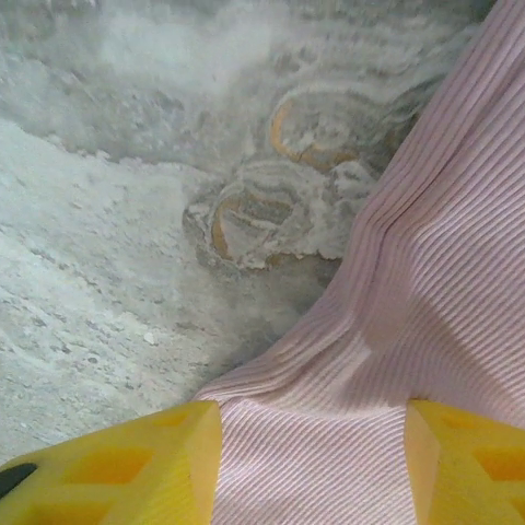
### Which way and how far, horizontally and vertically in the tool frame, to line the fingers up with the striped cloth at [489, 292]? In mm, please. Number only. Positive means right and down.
(36, -28)

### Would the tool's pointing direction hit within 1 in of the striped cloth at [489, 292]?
no

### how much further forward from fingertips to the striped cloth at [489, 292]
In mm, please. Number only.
8

